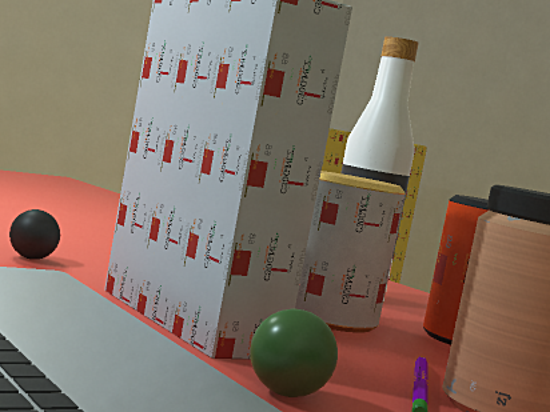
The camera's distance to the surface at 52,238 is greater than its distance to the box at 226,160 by 17.4 centimeters.
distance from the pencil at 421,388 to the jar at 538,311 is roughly 8.0 centimeters
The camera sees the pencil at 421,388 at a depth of 53.3 centimeters.
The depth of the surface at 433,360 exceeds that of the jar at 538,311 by 14.6 centimeters.
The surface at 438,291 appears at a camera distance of 71.9 centimeters.
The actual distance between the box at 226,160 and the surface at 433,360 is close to 21.4 centimeters.
